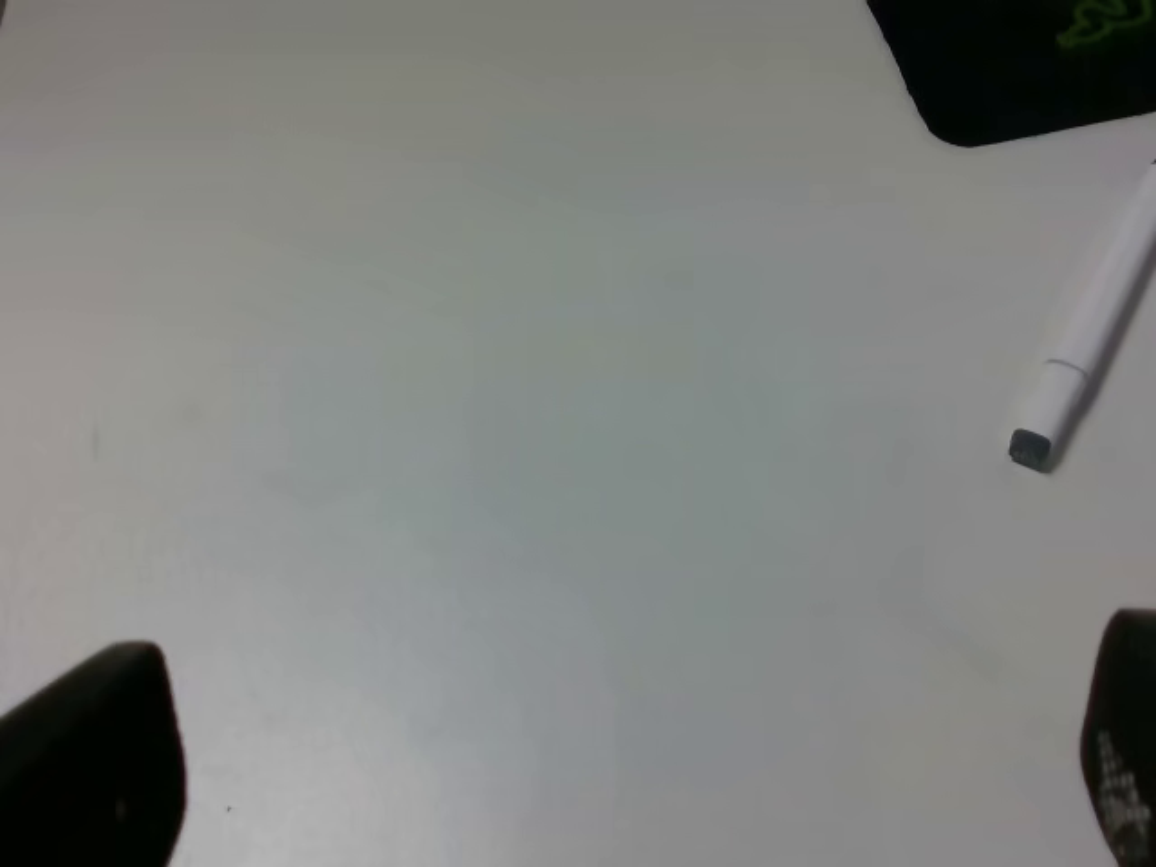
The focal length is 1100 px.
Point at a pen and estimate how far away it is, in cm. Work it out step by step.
Position in the image: (1093, 326)
Endpoints: (1075, 308), (1118, 329)
Apparent size = sqrt((1118 - 1075)^2 + (329 - 308)^2) = 48 px
Real size: about 1.7 cm
Depth = focal length * real size / apparent size = 1100 * 1.7 / 48 = 39.0 cm
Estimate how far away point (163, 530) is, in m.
0.39
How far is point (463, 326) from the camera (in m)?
0.43
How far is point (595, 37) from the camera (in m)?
0.51
